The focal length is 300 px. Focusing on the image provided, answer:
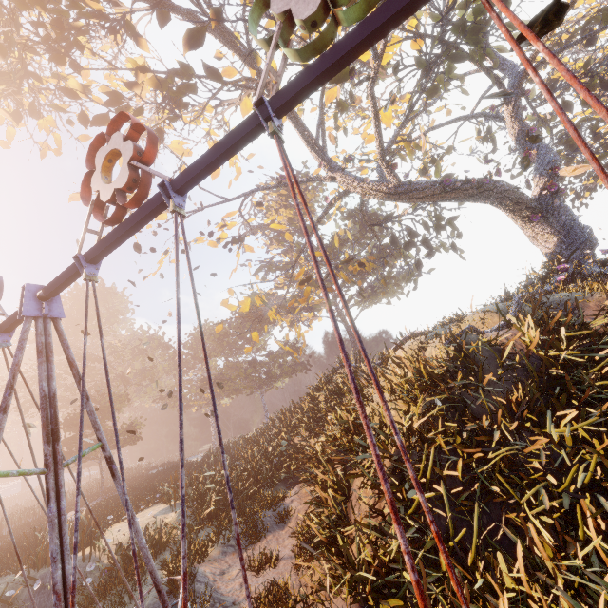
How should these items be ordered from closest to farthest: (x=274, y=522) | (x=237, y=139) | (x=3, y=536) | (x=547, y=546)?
1. (x=237, y=139)
2. (x=547, y=546)
3. (x=274, y=522)
4. (x=3, y=536)

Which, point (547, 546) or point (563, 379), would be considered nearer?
point (547, 546)

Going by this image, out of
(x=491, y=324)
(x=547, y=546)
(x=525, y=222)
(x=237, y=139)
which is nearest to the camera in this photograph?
(x=237, y=139)

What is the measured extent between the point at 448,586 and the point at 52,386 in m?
6.54

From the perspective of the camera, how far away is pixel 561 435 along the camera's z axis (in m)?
5.82

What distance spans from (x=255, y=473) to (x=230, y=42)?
66.6 ft

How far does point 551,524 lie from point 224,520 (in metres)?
10.8

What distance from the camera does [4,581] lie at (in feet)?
36.3

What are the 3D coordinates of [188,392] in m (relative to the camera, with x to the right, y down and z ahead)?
(-17.96, 13.82, 47.31)

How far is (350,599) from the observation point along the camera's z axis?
5.74m

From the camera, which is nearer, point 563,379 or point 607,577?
point 607,577

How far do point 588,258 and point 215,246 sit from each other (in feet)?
62.7

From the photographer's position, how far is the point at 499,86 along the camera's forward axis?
15820mm

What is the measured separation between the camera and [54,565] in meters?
2.90

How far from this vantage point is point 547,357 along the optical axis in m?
6.87

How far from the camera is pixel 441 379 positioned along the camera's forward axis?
7.81 metres

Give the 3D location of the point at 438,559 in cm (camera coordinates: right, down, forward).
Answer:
(255, 483, 576)

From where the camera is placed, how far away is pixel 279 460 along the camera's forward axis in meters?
16.8

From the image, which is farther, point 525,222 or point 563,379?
point 525,222

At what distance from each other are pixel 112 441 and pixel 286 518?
77.1 ft

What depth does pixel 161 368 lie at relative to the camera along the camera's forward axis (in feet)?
152

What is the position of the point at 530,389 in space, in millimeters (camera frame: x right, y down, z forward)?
(4719, 1791, 6332)

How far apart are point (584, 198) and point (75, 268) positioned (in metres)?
46.3
